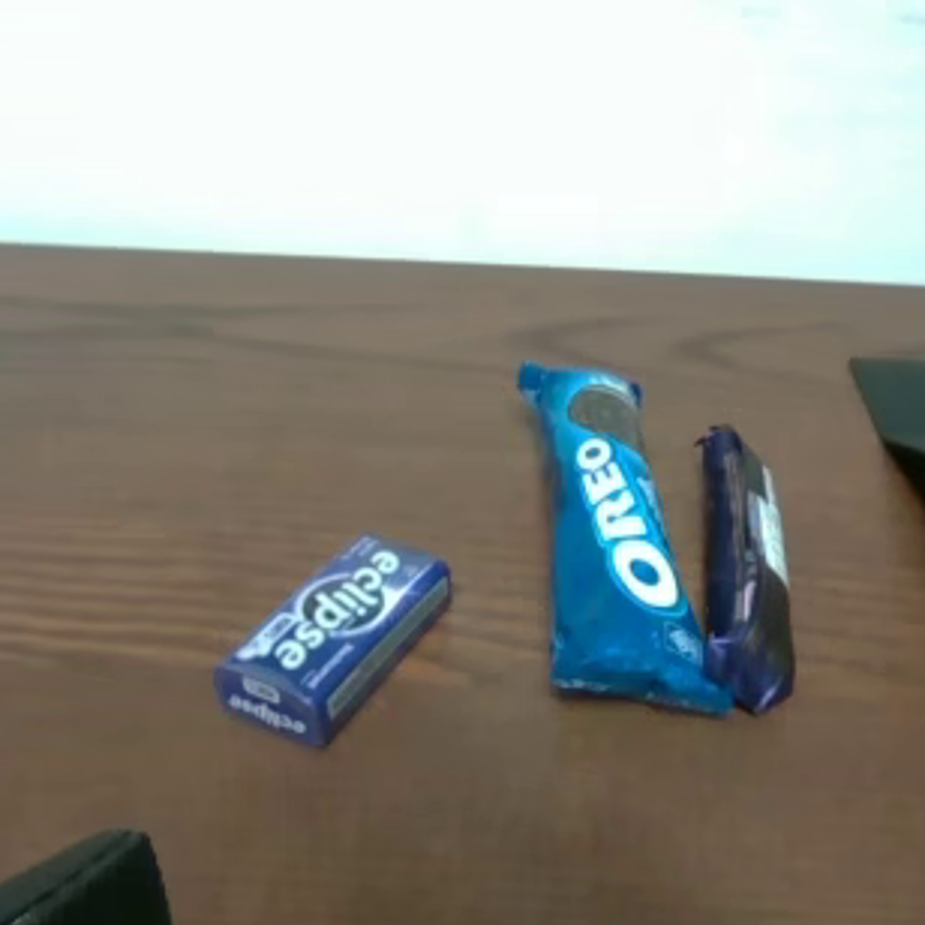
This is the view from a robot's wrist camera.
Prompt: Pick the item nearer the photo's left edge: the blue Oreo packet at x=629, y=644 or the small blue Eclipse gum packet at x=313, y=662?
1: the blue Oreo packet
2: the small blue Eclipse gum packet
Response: 2

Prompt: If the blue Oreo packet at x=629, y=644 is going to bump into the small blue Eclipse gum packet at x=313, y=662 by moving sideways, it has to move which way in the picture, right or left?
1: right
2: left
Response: 2

